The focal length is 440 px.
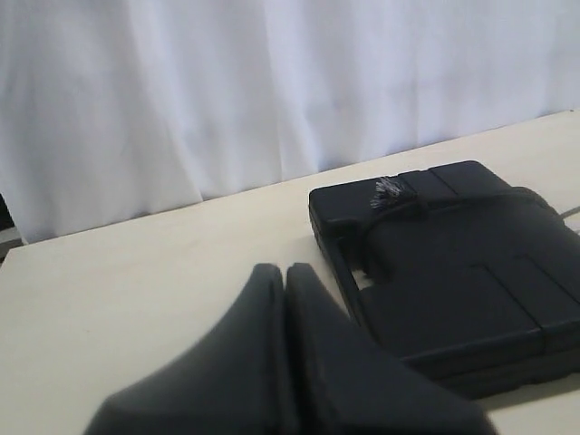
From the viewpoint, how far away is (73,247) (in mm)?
620

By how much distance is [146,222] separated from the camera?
66.0cm

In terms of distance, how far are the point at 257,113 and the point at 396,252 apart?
1.141 ft

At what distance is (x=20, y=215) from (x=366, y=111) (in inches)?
21.04

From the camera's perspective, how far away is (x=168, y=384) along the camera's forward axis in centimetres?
6.0

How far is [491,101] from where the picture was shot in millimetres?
802

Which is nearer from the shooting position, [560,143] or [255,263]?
[255,263]

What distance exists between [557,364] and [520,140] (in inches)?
20.76

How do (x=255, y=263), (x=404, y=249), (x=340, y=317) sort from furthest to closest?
(x=255, y=263) → (x=404, y=249) → (x=340, y=317)

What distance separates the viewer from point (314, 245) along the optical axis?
544 mm

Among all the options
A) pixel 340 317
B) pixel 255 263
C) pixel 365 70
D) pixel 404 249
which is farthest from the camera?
pixel 365 70

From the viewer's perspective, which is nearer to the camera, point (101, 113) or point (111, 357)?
point (111, 357)

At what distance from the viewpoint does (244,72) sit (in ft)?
2.095

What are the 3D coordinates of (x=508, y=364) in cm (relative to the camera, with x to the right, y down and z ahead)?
(15.3, 11.6, 31.3)

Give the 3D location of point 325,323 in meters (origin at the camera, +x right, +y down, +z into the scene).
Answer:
(0.007, 0.024, 0.084)

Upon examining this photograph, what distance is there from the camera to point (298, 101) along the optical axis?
26.90 inches

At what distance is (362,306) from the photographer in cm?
35.0

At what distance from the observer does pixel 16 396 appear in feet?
1.277

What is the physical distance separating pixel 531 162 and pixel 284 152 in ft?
1.222

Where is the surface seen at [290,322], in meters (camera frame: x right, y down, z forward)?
(0.000, 0.027, 0.098)

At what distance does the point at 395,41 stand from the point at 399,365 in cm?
69.7

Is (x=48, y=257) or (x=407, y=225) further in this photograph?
(x=48, y=257)

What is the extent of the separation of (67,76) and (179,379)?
0.593 m
